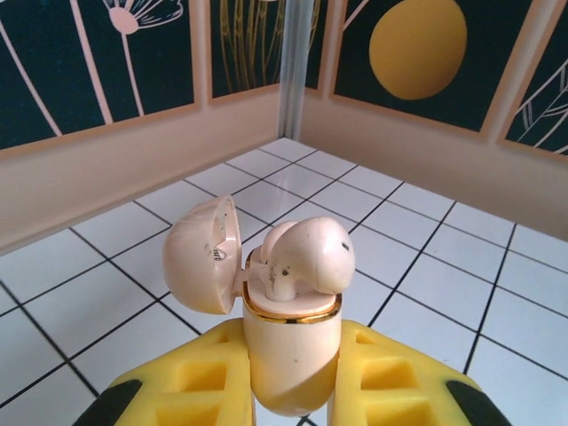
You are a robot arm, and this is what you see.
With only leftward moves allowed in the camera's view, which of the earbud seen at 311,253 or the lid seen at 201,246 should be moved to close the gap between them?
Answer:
The earbud.
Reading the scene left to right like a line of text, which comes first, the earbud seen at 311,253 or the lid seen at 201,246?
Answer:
The lid.
